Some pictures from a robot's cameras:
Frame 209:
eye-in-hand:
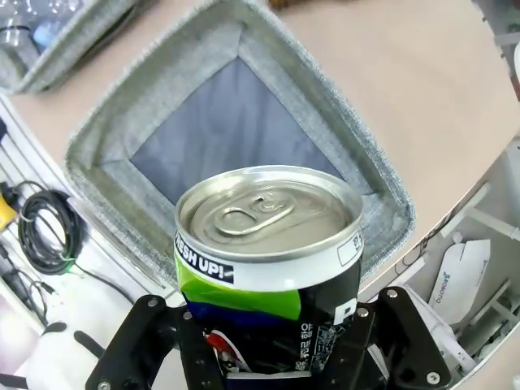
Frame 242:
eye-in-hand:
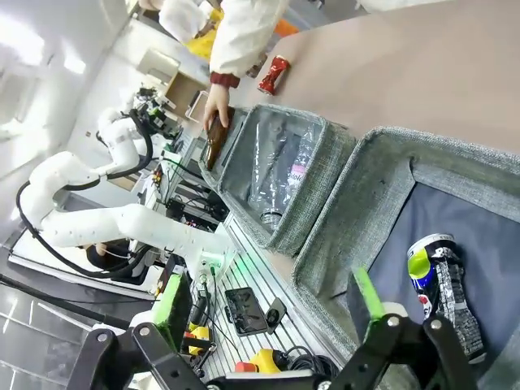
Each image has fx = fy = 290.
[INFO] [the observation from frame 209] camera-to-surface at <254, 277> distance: 8.7 cm
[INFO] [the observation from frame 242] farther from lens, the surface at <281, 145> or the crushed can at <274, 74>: The crushed can at <274, 74>
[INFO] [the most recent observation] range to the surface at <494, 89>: 26.9 cm
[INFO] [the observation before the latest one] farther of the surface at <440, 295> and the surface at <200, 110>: The surface at <440, 295>
